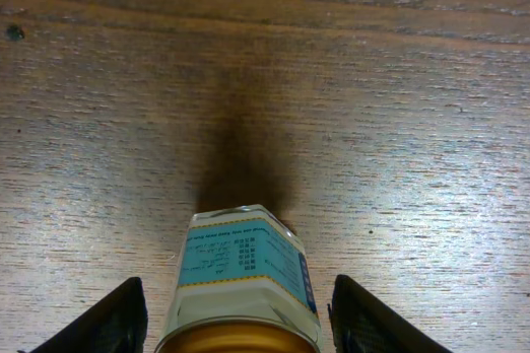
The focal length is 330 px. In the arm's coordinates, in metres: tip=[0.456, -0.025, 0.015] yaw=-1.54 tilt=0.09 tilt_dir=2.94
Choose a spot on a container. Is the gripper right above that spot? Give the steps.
Container: at (244, 301)
Where the gripper would land: (240, 237)
Error right in the picture ≈ 0.001 m
Error up in the picture ≈ 0.016 m (measured parallel to the ground, though from here the point appears below the landing spot)
Picture right, in the arm's axes = (cos(yaw), sin(yaw)) = (cos(-1.54), sin(-1.54)) = (0.031, -1.000)
Picture up, in the arm's axes = (-sin(yaw), cos(yaw)) = (1.000, 0.031)
Move = error right × picture right + error up × picture up = 0.001 × (0.031, -1.000) + 0.016 × (1.000, 0.031) = (0.016, -0.001) m
New position = tip + move = (0.456, -0.025) + (0.016, -0.001) = (0.472, -0.026) m
Length of the move = √(0.016² + (-0.001)²) = 0.016 m
Lined up (within 0.02 m)? 0.016 < 0.02, so yes
